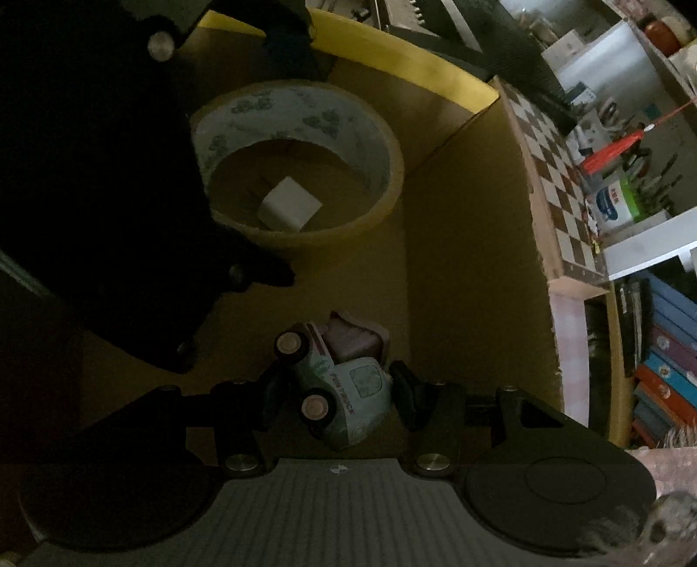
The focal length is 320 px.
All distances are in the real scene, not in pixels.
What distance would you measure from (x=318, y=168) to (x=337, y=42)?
0.352 feet

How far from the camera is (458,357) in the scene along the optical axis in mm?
166

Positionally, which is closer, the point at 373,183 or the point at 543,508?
the point at 543,508

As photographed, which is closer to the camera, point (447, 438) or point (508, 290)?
point (447, 438)

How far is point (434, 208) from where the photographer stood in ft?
0.67

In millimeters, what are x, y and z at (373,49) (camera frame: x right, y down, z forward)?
(18, -121, 131)

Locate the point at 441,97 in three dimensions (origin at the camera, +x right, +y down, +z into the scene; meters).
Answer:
(0.061, -0.112, 0.158)

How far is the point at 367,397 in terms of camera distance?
0.390ft

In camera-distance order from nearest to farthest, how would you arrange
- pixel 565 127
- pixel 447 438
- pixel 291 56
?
pixel 447 438, pixel 291 56, pixel 565 127

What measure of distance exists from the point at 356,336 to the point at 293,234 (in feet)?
0.18

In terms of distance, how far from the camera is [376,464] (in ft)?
0.17

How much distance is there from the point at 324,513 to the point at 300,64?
0.15 m

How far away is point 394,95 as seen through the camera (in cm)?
16.1

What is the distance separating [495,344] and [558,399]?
4.4 cm

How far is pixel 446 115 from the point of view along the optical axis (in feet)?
0.56

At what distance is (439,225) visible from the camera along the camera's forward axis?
200mm

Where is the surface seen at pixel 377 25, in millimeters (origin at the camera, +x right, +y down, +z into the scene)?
(59, -388, 356)

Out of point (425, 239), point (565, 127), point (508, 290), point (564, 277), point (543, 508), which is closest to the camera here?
point (543, 508)

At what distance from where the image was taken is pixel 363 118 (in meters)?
0.12

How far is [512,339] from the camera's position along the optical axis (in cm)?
13.4

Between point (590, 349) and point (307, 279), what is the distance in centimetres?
44.2

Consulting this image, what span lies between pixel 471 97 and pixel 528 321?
0.425 ft
